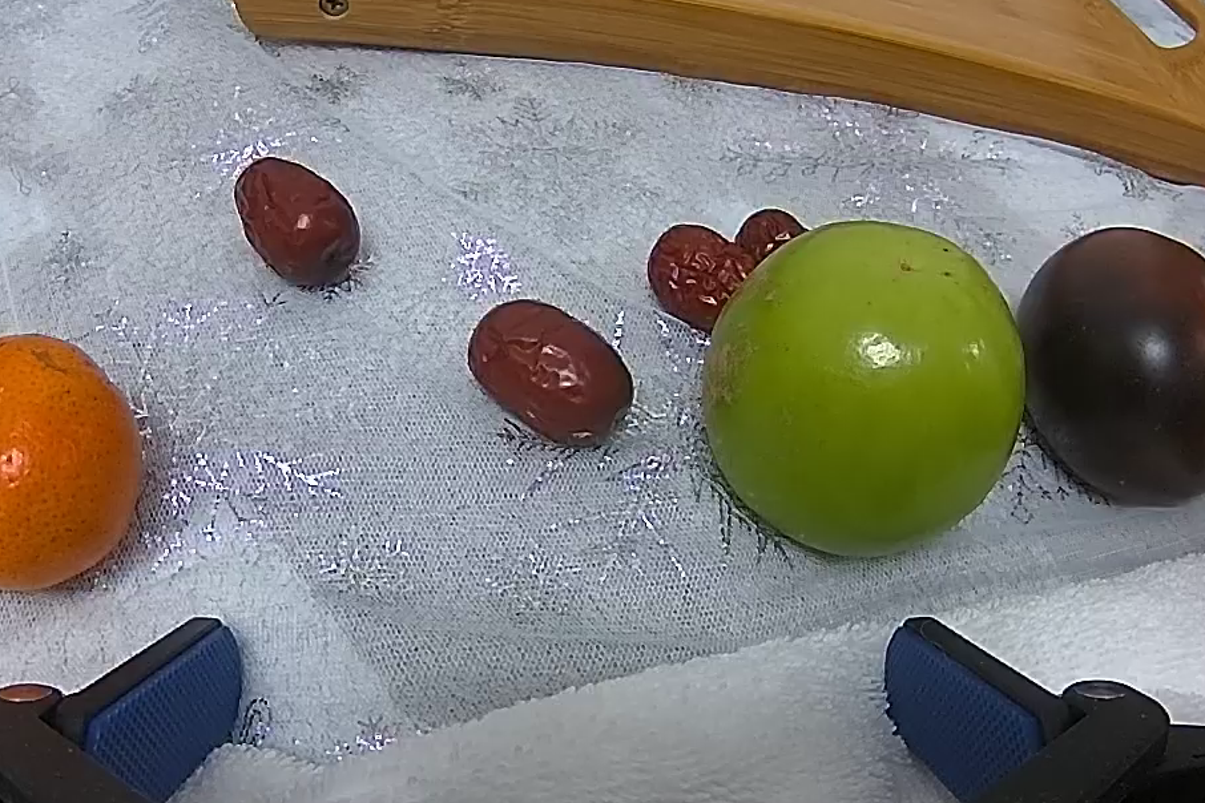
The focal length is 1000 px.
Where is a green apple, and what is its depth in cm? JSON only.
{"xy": [865, 363], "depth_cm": 15.1}
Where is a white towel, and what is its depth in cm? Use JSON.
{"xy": [754, 771], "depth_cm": 13.2}
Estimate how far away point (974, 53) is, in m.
0.263
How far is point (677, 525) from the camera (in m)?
0.176
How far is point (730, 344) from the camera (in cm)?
16.6
